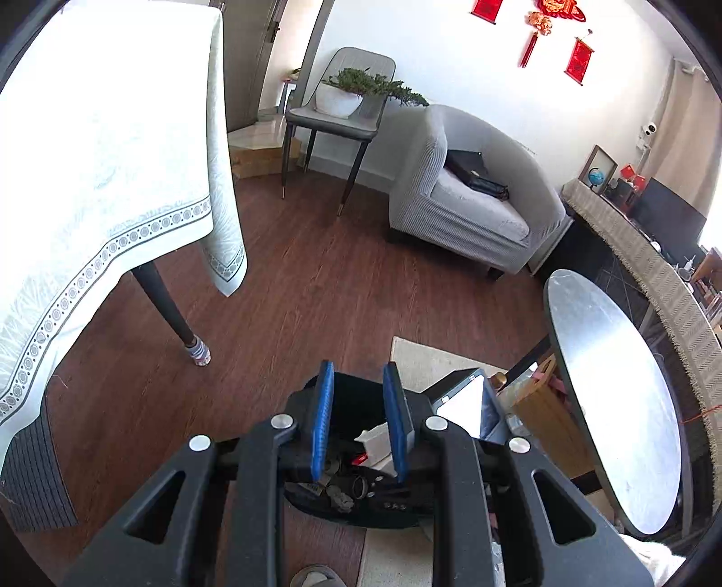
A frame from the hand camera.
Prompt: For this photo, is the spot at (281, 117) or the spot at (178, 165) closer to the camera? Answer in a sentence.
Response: The spot at (178, 165) is nearer.

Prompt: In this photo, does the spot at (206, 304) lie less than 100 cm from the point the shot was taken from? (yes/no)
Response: yes

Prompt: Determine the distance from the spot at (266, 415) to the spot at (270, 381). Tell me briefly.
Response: Best guess: 9.3 cm.

